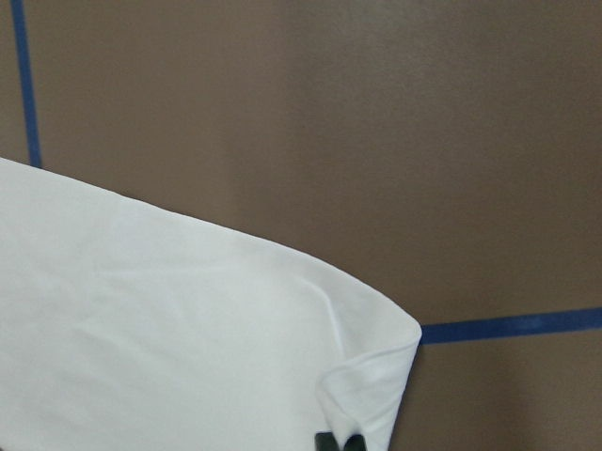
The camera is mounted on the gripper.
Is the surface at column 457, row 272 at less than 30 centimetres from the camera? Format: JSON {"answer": true}
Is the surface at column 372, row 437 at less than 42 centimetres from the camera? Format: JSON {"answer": true}
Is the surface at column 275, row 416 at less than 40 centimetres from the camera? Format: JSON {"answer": true}
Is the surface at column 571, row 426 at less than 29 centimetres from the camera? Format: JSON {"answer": true}
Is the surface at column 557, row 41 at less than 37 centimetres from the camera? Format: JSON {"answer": true}
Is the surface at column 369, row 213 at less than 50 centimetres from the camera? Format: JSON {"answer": true}
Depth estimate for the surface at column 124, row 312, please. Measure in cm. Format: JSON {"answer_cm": 26.9}
